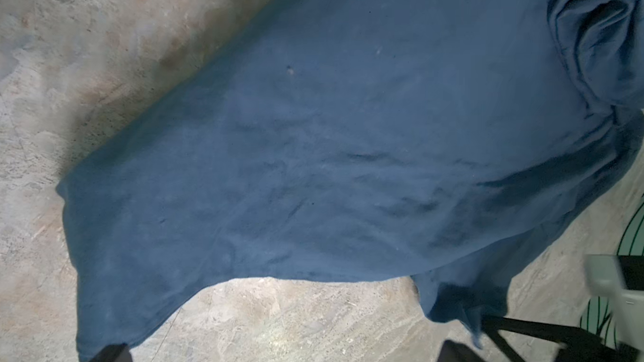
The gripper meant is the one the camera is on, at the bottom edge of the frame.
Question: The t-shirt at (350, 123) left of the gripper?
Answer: nope

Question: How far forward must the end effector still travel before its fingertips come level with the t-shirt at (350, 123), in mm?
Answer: 149 millimeters

